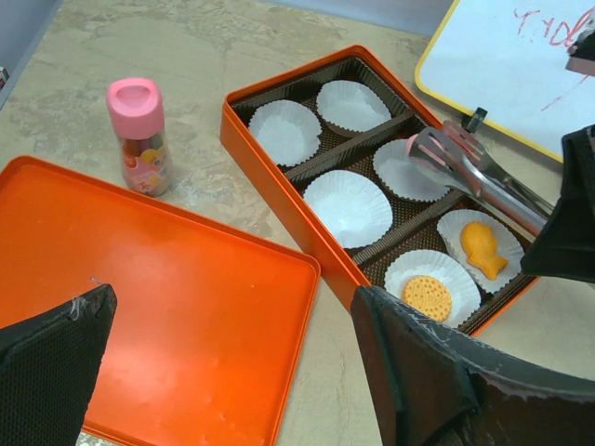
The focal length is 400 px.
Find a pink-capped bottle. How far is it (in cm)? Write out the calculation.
Location: (133, 92)
Edge pixels: (118, 142), (163, 132)
Apparent size = sqrt((163 - 118)^2 + (142 - 132)^2) = 46 px
True size: about 3.8 cm
Depth = focal length * true size / apparent size = 400 * 3.8 / 46 = 33.0 cm
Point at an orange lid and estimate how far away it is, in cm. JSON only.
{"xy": [59, 232], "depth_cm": 37.2}
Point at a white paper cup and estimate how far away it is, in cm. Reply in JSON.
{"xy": [346, 200], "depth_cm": 42.3}
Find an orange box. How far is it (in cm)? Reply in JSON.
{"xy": [351, 64], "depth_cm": 48.1}
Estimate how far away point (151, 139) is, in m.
0.330
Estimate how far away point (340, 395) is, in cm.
34.4
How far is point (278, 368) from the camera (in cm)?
34.5
